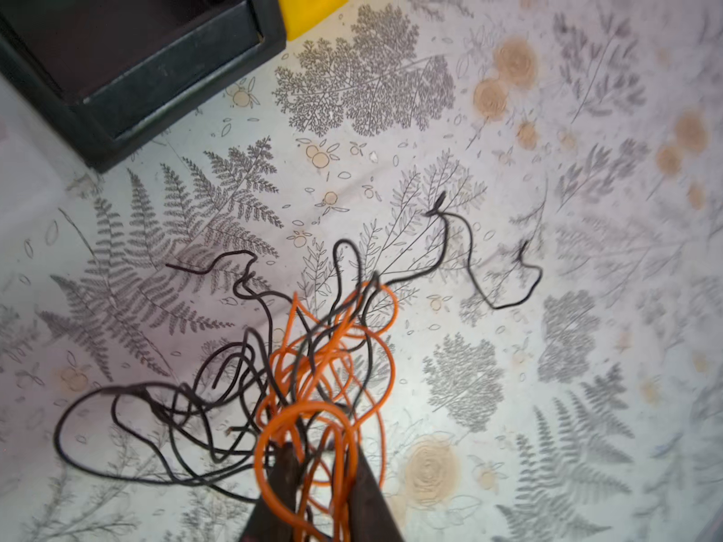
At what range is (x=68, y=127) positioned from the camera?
11.5cm

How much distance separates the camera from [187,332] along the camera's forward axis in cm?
16.0

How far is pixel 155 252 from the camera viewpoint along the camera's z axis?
0.159m

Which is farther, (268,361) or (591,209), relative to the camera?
(591,209)

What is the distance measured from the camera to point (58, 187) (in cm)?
12.1

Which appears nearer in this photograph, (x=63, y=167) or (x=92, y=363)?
(x=63, y=167)

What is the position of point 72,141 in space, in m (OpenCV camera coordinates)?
(-0.125, -0.053, 0.117)

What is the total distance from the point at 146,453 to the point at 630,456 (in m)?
0.336

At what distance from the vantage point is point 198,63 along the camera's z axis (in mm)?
143

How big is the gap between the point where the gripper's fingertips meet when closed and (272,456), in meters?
0.055

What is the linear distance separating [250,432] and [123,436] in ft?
0.218

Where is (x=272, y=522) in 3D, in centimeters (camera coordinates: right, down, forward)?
(-1.9, 5.0, 6.0)

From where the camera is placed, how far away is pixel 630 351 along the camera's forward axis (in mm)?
264

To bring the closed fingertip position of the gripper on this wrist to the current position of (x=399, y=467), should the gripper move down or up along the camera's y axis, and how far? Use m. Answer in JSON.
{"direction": "down", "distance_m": 0.062}

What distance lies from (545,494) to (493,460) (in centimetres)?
4.8

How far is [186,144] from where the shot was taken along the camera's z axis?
6.75 inches

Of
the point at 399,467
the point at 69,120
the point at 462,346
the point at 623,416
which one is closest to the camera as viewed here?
the point at 69,120

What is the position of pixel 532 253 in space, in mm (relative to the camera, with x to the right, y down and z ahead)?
(124, -11, 244)

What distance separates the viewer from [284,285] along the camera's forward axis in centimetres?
18.1

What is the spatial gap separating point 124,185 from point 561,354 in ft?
1.016

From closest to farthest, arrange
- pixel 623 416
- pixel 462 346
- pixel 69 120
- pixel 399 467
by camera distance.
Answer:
pixel 69 120 → pixel 399 467 → pixel 462 346 → pixel 623 416

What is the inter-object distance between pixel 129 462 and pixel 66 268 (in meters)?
0.103

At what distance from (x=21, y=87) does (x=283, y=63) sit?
0.137m

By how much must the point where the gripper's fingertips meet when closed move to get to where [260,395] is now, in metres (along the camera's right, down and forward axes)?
(-0.047, 0.014, 0.078)

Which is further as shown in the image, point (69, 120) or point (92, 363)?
point (92, 363)

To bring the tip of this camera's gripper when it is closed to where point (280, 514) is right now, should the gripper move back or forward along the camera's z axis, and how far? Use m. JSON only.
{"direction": "back", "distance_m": 0.029}

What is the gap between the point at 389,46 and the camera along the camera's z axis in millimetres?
225
